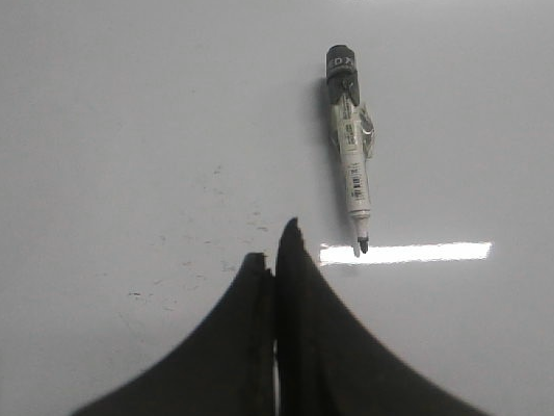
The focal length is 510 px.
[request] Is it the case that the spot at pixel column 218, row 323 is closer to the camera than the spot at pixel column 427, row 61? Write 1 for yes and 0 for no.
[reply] 1
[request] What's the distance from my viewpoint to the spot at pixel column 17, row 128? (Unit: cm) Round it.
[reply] 35
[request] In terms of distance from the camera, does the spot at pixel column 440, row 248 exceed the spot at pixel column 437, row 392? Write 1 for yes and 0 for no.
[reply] 1
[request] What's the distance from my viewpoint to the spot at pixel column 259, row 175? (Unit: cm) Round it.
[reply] 35
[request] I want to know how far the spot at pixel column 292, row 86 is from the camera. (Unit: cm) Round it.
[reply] 35
